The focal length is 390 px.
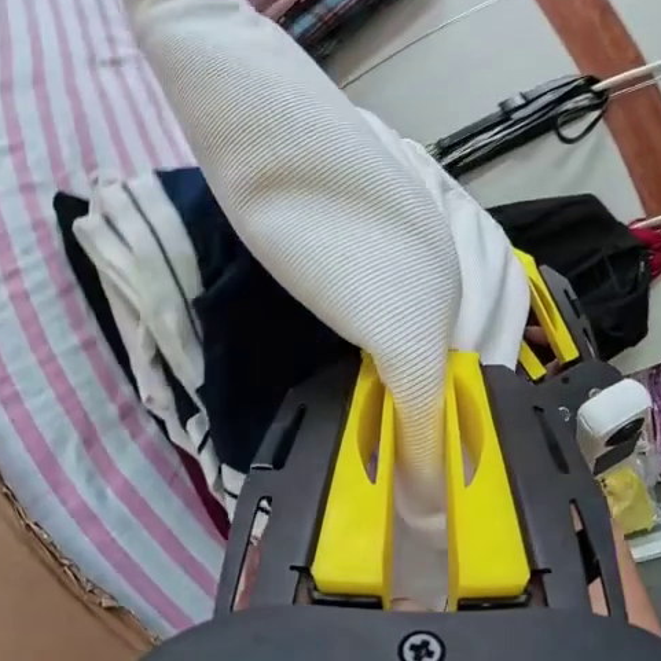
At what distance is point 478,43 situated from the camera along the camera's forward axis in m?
1.258

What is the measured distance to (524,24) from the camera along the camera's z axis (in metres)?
1.145

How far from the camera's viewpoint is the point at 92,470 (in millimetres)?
283

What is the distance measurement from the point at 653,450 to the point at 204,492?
2.160 metres

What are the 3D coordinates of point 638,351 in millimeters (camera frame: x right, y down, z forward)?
(1347, 76, 1349)

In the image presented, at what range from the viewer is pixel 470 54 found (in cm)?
129.1

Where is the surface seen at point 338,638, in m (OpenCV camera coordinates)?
(-0.001, 0.046, 0.048)

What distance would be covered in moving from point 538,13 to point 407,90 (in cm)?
64.6

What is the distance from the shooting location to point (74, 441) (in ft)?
0.918

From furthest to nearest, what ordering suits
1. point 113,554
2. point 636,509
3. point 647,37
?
1. point 636,509
2. point 647,37
3. point 113,554

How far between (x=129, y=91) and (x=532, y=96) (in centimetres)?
141.4

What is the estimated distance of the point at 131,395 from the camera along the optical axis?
33.7 centimetres

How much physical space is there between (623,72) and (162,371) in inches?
70.42

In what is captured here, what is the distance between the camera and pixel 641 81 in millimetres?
1009

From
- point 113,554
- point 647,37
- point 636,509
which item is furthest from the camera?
point 636,509

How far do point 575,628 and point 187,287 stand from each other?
29.8cm

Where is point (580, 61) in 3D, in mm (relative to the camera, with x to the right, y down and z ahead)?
(918, -1096, 1100)

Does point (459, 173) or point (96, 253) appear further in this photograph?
point (459, 173)

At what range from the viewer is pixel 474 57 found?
1288mm

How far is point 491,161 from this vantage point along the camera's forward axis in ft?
4.661

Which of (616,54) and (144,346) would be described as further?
(616,54)

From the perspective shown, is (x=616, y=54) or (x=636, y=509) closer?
(x=616, y=54)

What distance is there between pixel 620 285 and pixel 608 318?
146 millimetres
